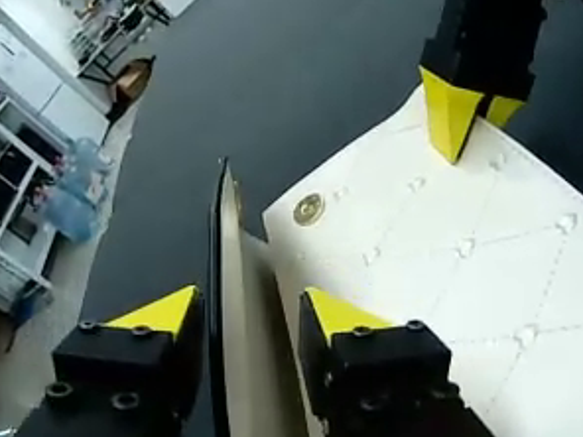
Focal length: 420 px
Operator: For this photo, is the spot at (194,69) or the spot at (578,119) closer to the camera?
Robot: The spot at (578,119).
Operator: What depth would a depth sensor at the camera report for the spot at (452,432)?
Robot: ~71mm.
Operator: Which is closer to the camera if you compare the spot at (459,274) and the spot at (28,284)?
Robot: The spot at (459,274).
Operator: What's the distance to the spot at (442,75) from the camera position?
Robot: ~155mm.
